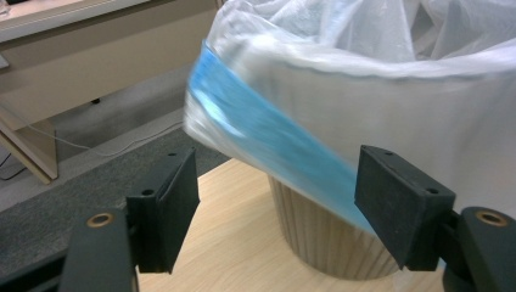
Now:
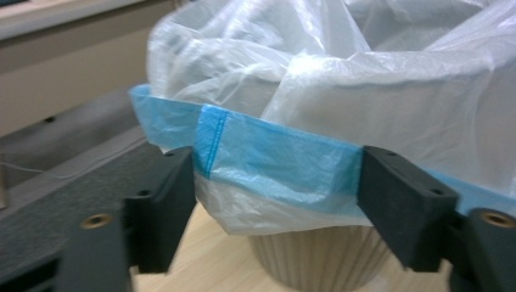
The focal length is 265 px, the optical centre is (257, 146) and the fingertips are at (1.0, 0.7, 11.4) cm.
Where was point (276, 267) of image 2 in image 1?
[305, 249]
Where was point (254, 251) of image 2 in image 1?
[284, 233]
